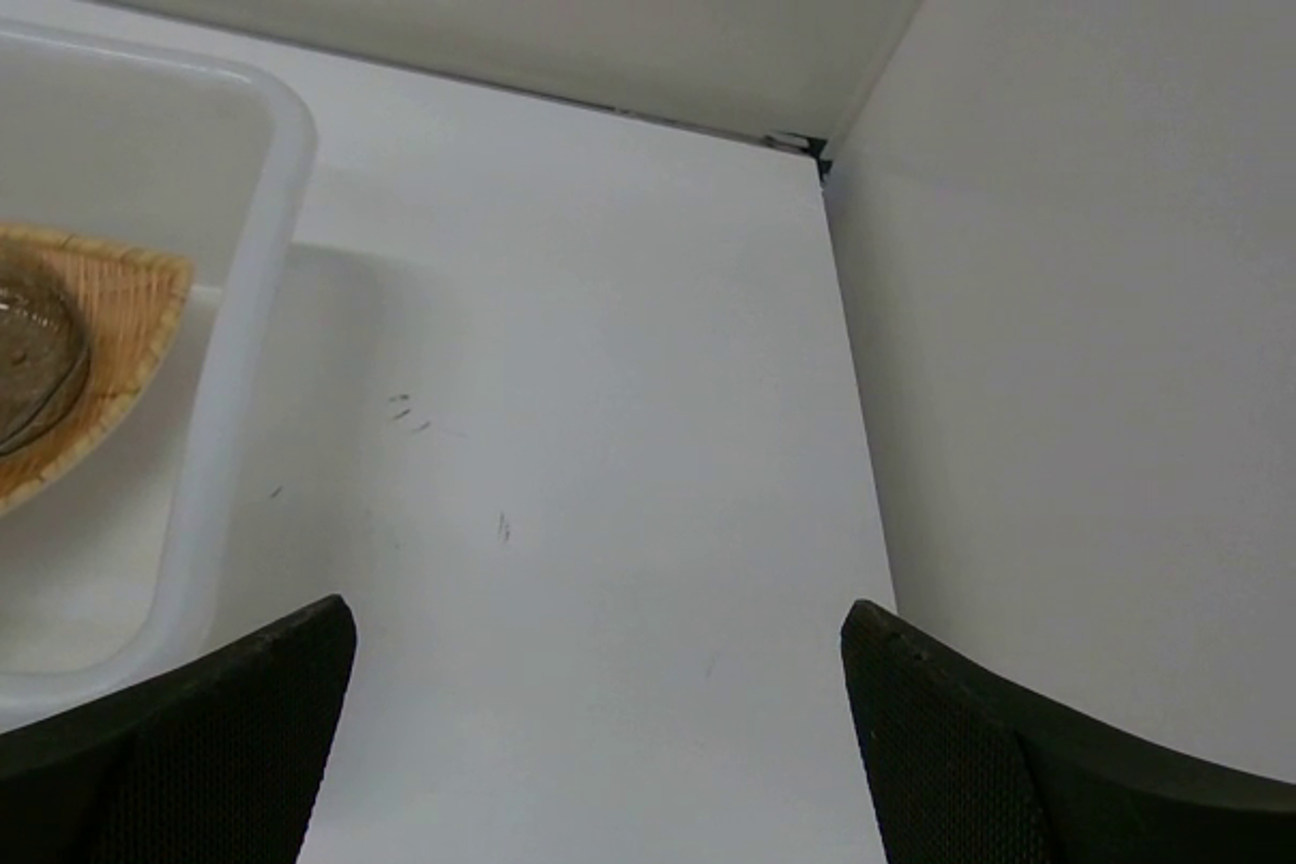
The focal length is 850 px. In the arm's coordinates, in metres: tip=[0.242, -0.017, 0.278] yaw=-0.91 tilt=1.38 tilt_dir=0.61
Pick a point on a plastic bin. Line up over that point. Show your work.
Plastic bin: pixel (78, 599)
Where the gripper would land: (479, 828)
Gap right in the image ≈ -0.187 m
Gap up in the image ≈ 0.088 m
Image right, in the arm's axes = (cos(yaw), sin(yaw)) = (cos(-0.91), sin(-0.91)) = (0.614, -0.790)
Image up, in the arm's axes = (-sin(yaw), cos(yaw)) = (0.790, 0.614)
Move = gap right × image right + gap up × image up = -0.187 × (0.614, -0.790) + 0.088 × (0.790, 0.614) = (-0.045, 0.202) m
New position = tip + move = (0.242, -0.017) + (-0.045, 0.202) = (0.197, 0.185) m
Distance to move = √((-0.045)² + 0.202²) = 0.207 m
Already lined up (within 0.02 m)? 0.207 ≥ 0.02, so no
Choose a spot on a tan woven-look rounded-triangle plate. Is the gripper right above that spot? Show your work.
Tan woven-look rounded-triangle plate: pixel (129, 290)
Where the gripper would land: (479, 828)
Gap right in the image ≈ -0.197 m
Gap up in the image ≈ 0.240 m
Image right, in the arm's axes = (cos(yaw), sin(yaw)) = (cos(-0.91), sin(-0.91)) = (0.614, -0.790)
Image up, in the arm's axes = (-sin(yaw), cos(yaw)) = (0.790, 0.614)
Move = gap right × image right + gap up × image up = -0.197 × (0.614, -0.790) + 0.240 × (0.790, 0.614) = (0.069, 0.303) m
New position = tip + move = (0.242, -0.017) + (0.069, 0.303) = (0.311, 0.286) m
Distance to move = √(0.069² + 0.303²) = 0.311 m
Lined up (within 0.02 m)? 0.311 ≥ 0.02, so no
